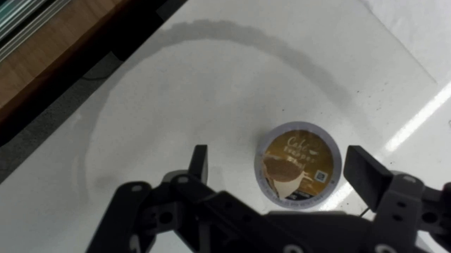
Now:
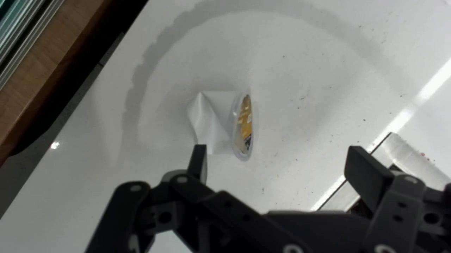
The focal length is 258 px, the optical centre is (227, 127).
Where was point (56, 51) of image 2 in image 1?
[36, 63]
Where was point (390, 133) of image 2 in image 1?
hidden
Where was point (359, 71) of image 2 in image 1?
[353, 134]
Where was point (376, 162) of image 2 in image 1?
on the gripper
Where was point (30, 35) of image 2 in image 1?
[9, 43]
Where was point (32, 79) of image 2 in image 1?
[2, 89]
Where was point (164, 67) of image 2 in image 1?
[157, 104]
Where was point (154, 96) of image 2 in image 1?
[141, 133]
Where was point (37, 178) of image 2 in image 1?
out of view
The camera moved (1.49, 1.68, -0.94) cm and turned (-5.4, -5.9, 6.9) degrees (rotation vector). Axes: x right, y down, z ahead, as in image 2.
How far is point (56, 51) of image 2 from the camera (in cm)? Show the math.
In image 1: (36, 63)
Lens distortion: small
Without the rotation = (36, 63) rotated by (5.4, 5.9, -6.9) degrees = (63, 63)
Parallax in y = 63 - 51 = 12 px
Pixels from centre = 63 - 127 = -64 px
Depth = (focal length * move down - pixels from centre * move ahead) / parallax = (258 * 1.68 - (-64) * (-0.94)) / 12 = (433.44 - 60.16) / 12 = 373.28 / 12 = 31.1 cm
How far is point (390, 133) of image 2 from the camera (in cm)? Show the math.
In image 1: hidden, so can't triangulate
Depth ~ 19.6 cm
